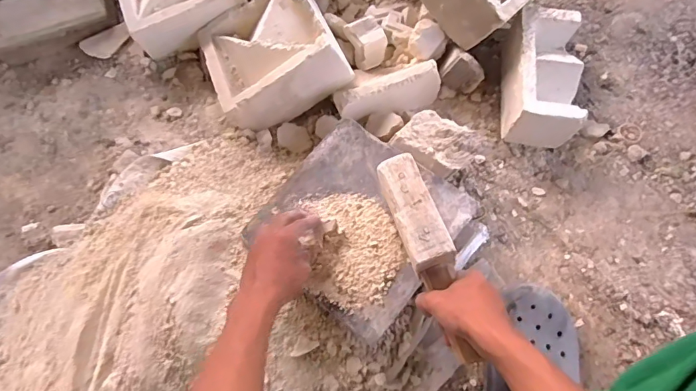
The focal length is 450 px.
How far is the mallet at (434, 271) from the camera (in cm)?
52.5
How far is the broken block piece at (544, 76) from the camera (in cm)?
75.1
